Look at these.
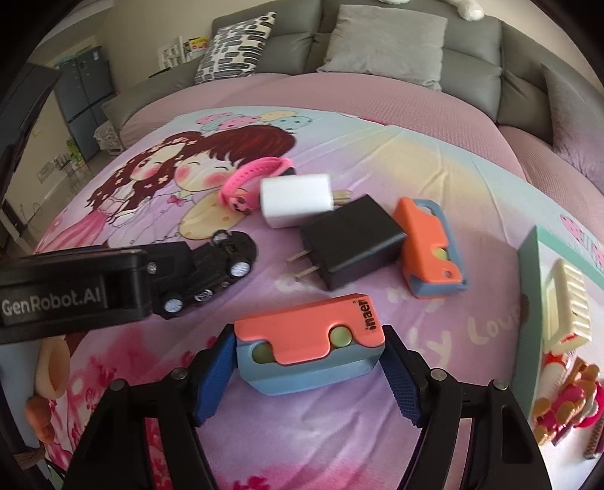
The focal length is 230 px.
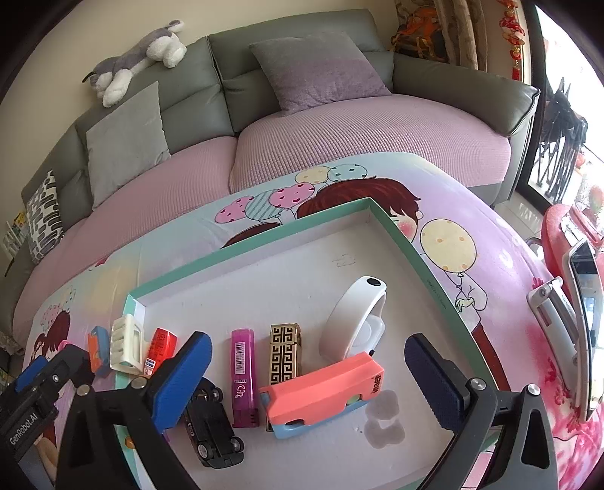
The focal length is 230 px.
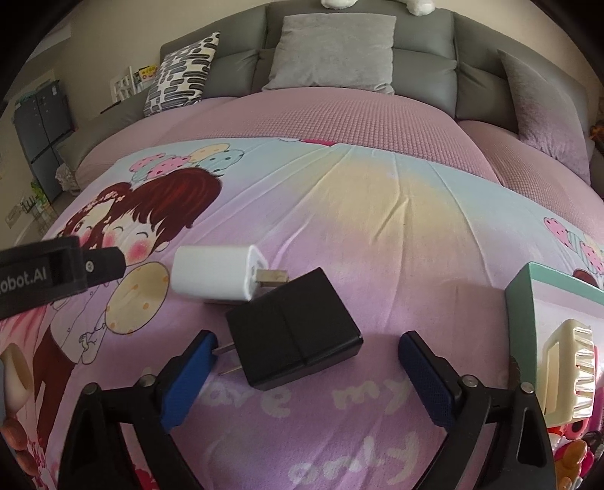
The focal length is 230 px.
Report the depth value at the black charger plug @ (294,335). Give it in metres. Looks like 0.092 meters.
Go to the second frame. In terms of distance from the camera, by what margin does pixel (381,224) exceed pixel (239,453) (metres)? About 0.089 meters further away.
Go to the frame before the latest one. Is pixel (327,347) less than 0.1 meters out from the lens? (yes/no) no
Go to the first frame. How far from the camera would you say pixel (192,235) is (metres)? Its depth is about 0.170 meters.
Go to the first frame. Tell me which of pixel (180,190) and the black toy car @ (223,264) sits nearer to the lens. The black toy car @ (223,264) is nearer.
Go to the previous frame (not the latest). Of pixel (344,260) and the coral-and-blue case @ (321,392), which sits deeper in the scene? Farther: pixel (344,260)
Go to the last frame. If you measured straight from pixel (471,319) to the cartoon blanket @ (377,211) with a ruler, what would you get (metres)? Around 0.102 meters, point to point.
